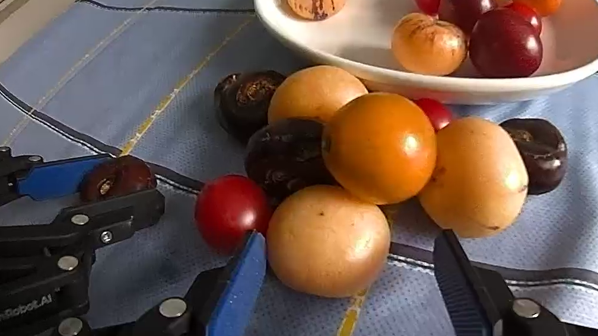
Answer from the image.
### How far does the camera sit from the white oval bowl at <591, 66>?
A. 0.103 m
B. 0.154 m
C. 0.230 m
B. 0.154 m

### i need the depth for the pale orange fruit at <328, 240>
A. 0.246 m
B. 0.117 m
B. 0.117 m

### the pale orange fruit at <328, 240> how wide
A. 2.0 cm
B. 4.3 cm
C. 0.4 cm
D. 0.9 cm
B. 4.3 cm

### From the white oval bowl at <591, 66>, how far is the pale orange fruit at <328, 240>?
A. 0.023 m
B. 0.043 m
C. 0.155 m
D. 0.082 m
C. 0.155 m

